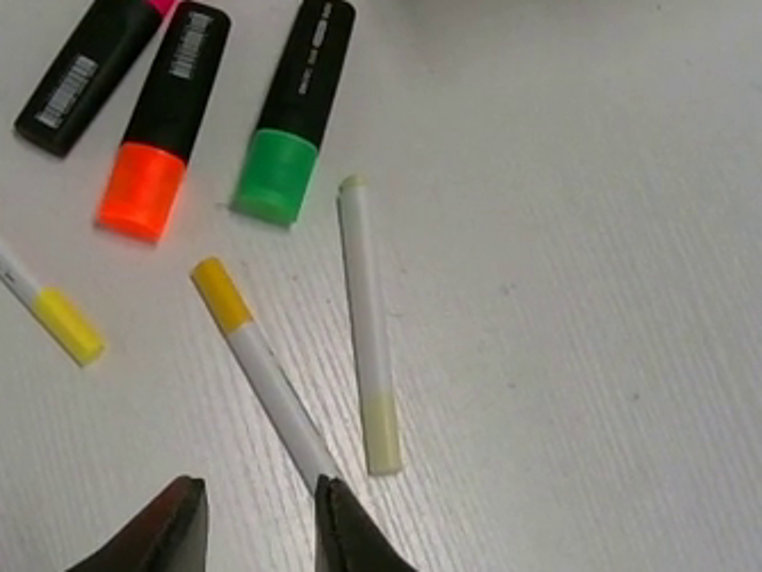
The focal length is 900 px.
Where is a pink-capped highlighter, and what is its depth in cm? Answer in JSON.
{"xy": [131, 5], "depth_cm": 36.1}
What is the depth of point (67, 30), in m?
0.37
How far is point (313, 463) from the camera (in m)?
0.34
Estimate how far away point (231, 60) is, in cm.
37.8
